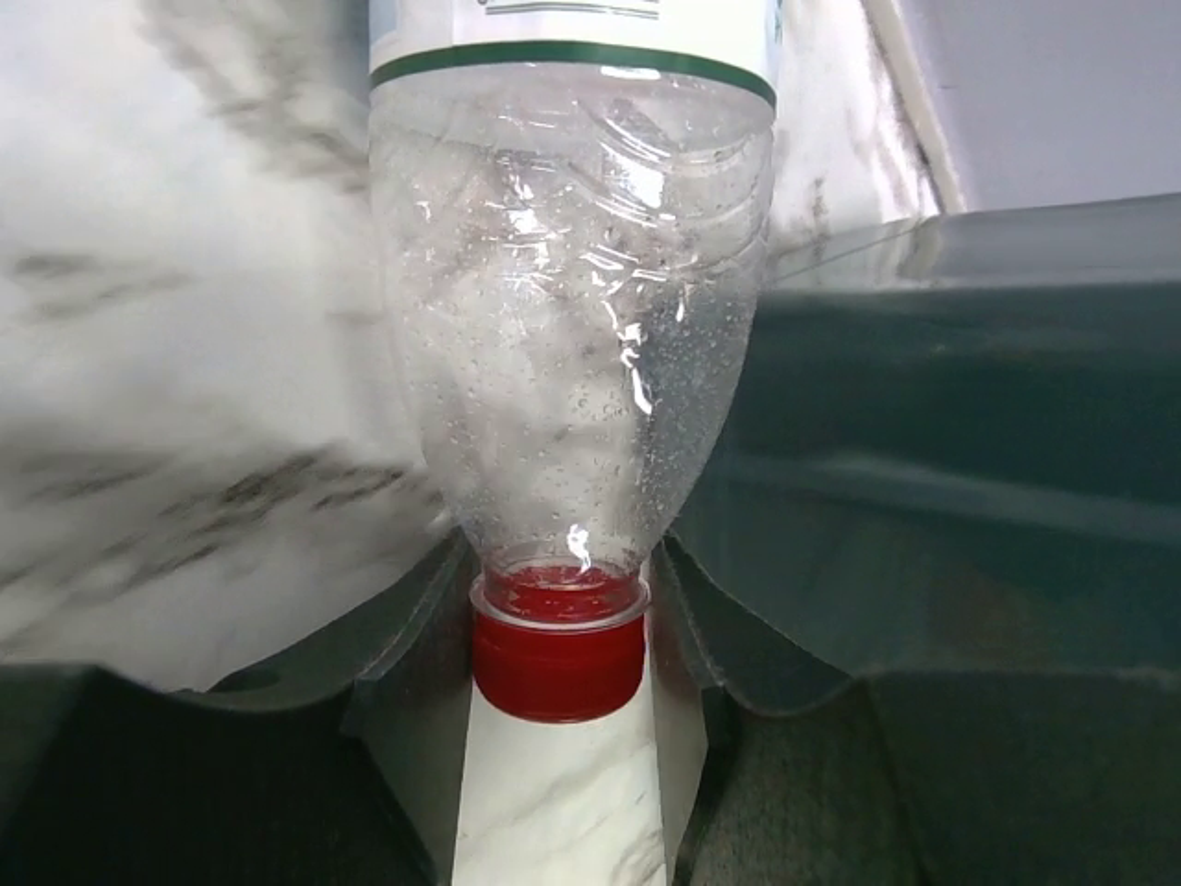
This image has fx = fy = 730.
Would a ruler show the red cap @ (547, 669) as wider than 46 millimeters?
no
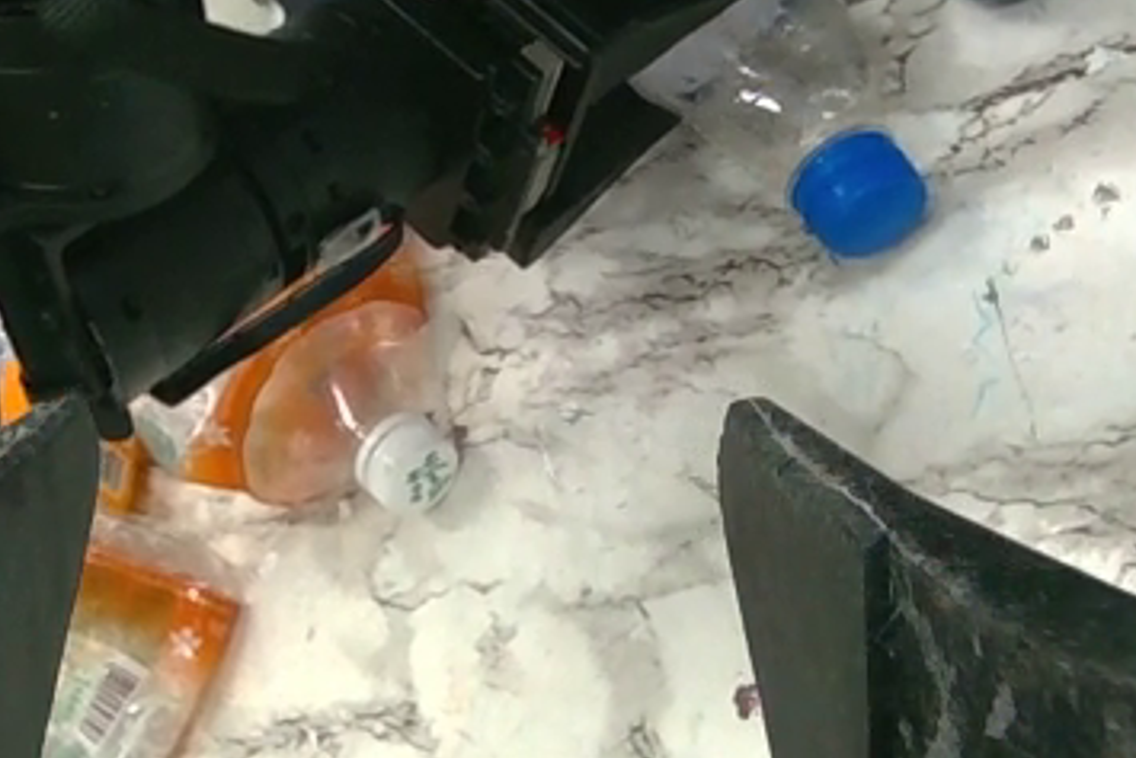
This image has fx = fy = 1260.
Would a ruler show the blue cap @ (859, 193) as wider than 10 millimeters?
yes
